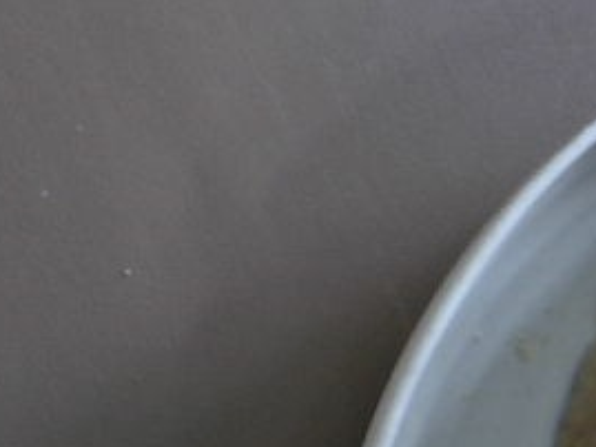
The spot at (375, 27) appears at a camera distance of 7 inches.
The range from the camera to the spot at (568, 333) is 7 inches.
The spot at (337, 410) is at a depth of 7 inches.
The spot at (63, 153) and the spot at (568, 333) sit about 3 inches from each other.
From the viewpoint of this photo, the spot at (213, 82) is 7 inches away.
